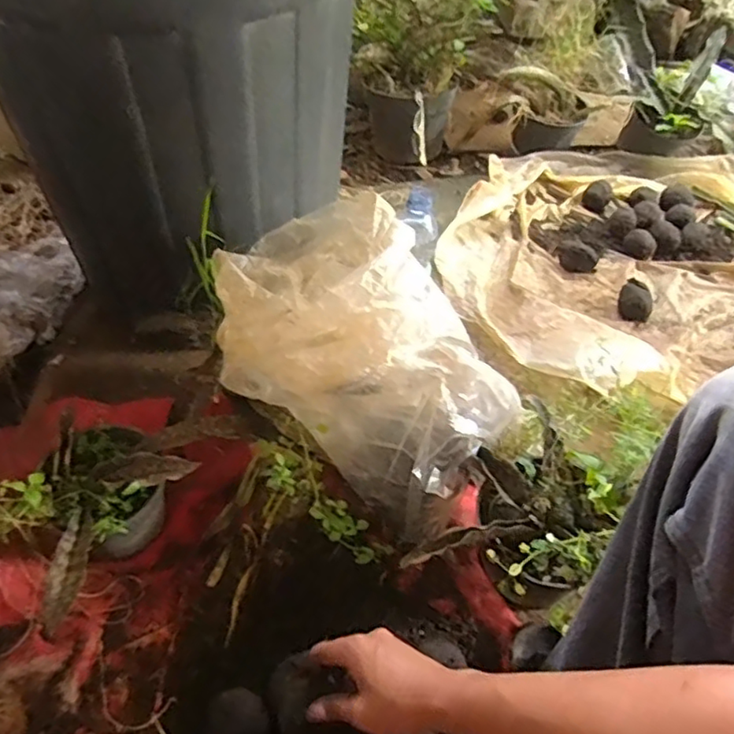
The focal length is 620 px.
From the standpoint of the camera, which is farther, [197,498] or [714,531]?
[197,498]

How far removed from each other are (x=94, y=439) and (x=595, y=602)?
20.82 inches

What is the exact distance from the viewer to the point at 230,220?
0.718 metres

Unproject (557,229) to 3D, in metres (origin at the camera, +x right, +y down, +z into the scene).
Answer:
(0.344, -0.249, 1.129)

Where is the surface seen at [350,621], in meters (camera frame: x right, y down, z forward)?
(-0.018, 0.272, 0.666)

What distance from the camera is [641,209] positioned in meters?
1.119

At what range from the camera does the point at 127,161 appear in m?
0.657

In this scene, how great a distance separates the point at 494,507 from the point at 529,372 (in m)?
0.273

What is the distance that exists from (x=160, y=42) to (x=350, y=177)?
741 mm

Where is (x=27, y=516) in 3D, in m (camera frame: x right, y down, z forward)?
(-0.332, 0.146, 0.611)

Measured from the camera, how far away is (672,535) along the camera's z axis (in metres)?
0.377

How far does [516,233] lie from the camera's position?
1.124m

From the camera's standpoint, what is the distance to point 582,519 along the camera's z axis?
0.612 meters

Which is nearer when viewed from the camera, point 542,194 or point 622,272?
point 622,272

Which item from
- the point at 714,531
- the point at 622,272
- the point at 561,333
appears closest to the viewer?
the point at 714,531

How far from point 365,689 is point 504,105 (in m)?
1.124

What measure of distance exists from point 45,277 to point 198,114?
1.563ft

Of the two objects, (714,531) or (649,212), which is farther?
(649,212)

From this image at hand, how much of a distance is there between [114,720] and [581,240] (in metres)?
0.975

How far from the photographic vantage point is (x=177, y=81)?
59.5 cm

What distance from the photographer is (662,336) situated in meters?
0.972

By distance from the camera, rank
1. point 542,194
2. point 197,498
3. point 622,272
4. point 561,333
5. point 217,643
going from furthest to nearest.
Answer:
point 542,194
point 622,272
point 561,333
point 197,498
point 217,643

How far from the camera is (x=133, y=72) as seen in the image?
577 millimetres
